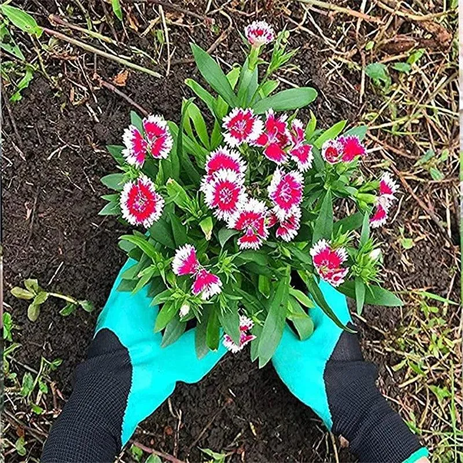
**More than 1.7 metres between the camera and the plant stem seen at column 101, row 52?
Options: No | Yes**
No

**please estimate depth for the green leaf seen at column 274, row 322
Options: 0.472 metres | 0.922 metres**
0.922 metres

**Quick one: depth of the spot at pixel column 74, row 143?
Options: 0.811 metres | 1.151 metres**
1.151 metres

